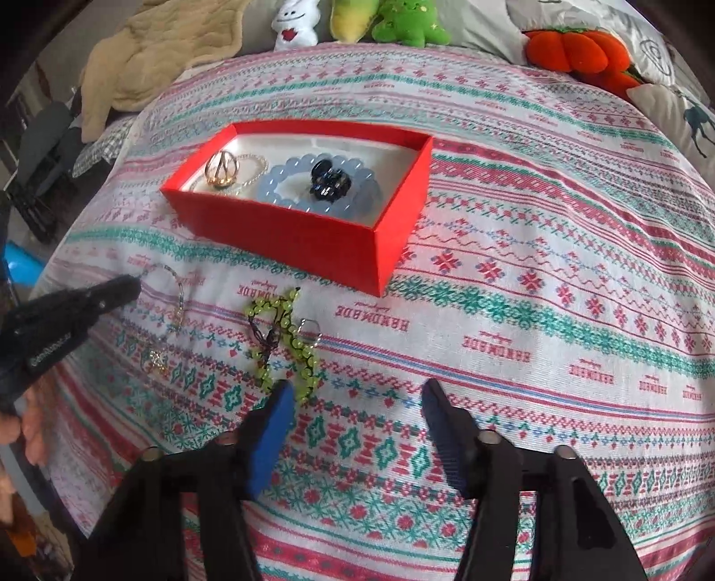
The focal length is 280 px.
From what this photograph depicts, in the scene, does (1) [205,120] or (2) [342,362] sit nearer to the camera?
(2) [342,362]

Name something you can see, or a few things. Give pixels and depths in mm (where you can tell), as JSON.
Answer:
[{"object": "open red box", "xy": [312, 236], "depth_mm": 128}, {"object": "orange plush pumpkin", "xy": [576, 48]}]

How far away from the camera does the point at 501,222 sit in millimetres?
167

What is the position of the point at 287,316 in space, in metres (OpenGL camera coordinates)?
(-0.041, -0.001, -0.156)

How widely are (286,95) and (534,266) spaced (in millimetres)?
372

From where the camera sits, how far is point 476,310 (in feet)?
0.468

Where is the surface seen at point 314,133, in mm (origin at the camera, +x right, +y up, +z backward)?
(-32, 132, -168)

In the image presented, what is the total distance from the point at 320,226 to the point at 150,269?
16.9 cm

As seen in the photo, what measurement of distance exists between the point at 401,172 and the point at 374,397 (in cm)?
12.4

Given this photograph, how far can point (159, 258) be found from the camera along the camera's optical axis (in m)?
0.185

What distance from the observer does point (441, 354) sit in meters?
0.137

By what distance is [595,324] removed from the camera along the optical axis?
0.427ft

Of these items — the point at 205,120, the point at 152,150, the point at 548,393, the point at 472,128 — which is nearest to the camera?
the point at 548,393

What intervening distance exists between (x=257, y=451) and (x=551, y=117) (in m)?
0.422

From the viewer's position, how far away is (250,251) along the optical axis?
179 mm

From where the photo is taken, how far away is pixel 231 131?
0.184 meters

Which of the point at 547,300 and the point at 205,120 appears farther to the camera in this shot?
the point at 205,120

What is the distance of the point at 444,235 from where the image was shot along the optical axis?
16.9cm
